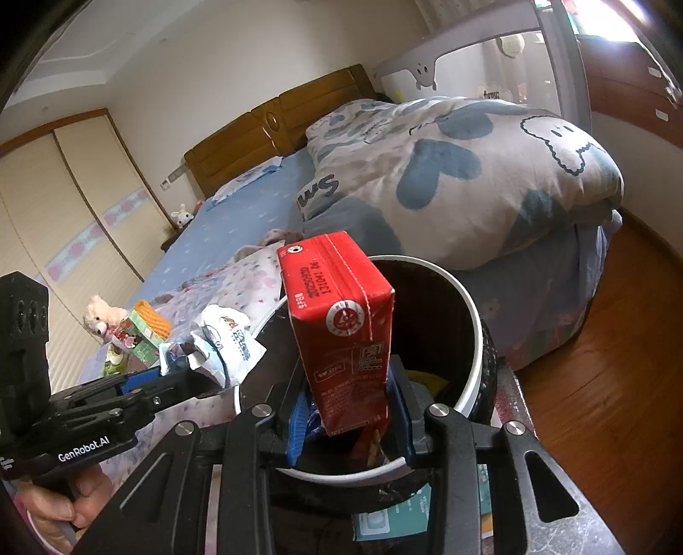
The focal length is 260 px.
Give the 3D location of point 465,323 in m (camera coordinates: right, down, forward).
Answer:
(0.085, 0.022, 0.175)

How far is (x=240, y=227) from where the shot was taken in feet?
3.131

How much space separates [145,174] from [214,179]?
88.7 centimetres

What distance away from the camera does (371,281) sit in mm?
79

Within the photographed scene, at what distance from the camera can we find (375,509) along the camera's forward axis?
12.1 cm

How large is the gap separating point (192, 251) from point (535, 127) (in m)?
1.307

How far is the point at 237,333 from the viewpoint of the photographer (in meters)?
0.161

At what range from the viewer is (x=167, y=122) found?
1646 millimetres

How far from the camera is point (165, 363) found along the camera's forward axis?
14.9 cm

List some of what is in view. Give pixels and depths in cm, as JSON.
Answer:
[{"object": "wrappers", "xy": [226, 342], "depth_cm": 15.2}, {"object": "folded grey quilt", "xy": [470, 171], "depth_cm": 27.3}, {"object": "bin", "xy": [474, 325], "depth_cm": 15.3}, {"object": "red carton", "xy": [342, 325], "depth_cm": 7.6}]

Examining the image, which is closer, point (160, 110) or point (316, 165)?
point (316, 165)

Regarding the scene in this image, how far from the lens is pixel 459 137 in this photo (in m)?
0.322

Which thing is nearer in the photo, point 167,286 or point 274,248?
point 274,248

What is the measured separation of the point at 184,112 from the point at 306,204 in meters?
2.404

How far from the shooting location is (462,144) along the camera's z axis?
12.07 inches

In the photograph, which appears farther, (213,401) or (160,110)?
(160,110)

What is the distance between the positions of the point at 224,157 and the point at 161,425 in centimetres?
236.2

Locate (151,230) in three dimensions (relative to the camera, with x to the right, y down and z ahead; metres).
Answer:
(-1.906, -0.608, 1.991)
